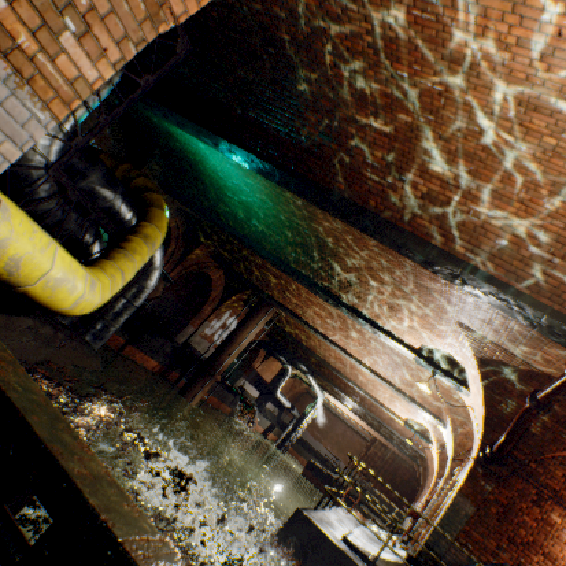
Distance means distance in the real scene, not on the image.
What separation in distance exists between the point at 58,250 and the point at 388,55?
13.5 feet

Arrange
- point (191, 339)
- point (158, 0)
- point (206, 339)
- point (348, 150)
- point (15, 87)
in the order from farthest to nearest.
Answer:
point (206, 339)
point (191, 339)
point (348, 150)
point (158, 0)
point (15, 87)

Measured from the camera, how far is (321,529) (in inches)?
295

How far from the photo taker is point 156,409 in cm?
2124

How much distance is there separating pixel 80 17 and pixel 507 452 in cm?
1012

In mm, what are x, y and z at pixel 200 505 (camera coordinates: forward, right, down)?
(23170, -4390, 11940)

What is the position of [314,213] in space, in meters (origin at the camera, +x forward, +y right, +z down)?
(9.40, 0.68, -1.47)

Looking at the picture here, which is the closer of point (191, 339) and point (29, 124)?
point (29, 124)

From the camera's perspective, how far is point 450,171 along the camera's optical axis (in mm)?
5634

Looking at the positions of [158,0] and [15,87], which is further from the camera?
[158,0]

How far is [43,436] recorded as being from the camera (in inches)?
50.9

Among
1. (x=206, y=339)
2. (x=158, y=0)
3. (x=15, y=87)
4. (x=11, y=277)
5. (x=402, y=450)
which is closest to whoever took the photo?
(x=15, y=87)

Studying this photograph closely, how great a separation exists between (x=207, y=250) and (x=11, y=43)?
17.5 m

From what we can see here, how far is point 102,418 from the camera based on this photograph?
13.1 ft

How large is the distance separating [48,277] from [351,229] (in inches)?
258

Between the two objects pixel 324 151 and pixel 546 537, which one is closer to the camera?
pixel 324 151

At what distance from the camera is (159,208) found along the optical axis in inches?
246

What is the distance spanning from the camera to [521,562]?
8484 millimetres

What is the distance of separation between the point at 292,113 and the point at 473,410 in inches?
312

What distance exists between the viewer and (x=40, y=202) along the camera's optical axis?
4659 millimetres

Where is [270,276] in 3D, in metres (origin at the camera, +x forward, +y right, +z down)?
(17.01, -0.46, -0.24)

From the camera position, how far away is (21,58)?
2363 millimetres

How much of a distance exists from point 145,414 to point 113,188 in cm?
1699
